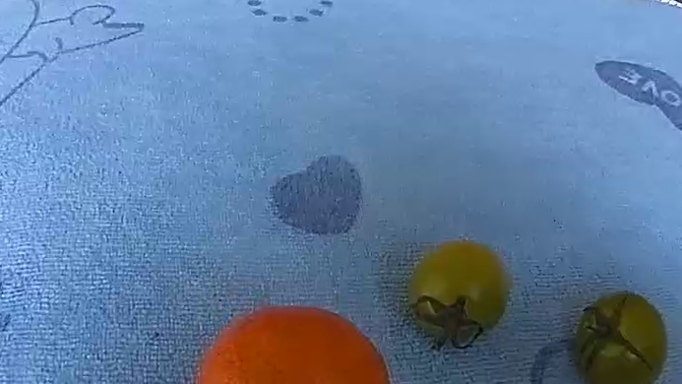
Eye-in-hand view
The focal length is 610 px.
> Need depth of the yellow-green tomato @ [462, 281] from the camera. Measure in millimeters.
158 millimeters
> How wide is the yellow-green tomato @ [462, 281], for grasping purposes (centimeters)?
2.9 centimeters
